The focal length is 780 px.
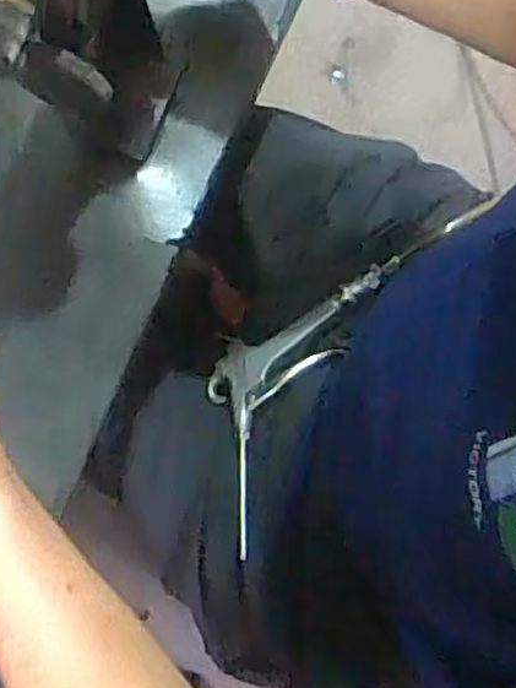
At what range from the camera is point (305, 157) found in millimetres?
643

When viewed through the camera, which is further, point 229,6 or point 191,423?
point 191,423

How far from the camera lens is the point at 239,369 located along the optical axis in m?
0.62

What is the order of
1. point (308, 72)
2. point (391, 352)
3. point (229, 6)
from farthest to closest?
point (308, 72) > point (391, 352) > point (229, 6)

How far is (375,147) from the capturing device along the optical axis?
25.66 inches

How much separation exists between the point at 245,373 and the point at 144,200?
0.17 meters

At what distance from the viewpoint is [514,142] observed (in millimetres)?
1126

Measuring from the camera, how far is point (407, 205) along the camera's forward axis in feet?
2.08

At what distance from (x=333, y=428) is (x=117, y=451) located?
0.557ft

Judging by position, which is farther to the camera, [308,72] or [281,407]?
[308,72]

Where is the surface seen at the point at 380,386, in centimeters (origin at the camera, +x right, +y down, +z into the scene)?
(9.1, 3.1, 59.3)

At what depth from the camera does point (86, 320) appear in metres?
0.49

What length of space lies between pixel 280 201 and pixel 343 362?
0.15 metres

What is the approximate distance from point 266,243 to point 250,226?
2.0 cm

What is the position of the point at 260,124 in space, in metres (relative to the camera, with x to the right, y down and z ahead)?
(0.002, -0.186, 0.645)

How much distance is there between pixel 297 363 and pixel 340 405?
4.5 cm

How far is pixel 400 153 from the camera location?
0.65m

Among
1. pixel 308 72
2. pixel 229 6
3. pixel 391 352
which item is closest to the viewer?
pixel 229 6

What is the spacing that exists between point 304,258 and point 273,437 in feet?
0.48

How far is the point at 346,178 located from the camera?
2.097 feet

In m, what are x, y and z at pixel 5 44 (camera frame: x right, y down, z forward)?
(-0.116, -0.137, 0.342)

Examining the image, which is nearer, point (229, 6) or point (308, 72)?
point (229, 6)

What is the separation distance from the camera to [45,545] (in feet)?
1.08
